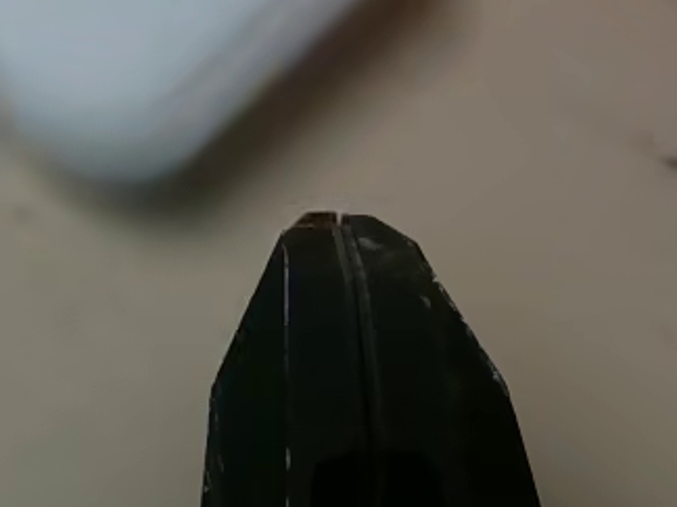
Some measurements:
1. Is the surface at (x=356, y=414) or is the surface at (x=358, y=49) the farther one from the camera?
The surface at (x=358, y=49)
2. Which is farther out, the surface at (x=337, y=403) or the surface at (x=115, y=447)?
The surface at (x=115, y=447)
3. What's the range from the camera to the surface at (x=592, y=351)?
143 mm
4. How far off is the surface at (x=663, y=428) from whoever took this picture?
140 mm
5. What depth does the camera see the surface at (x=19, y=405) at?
114 mm
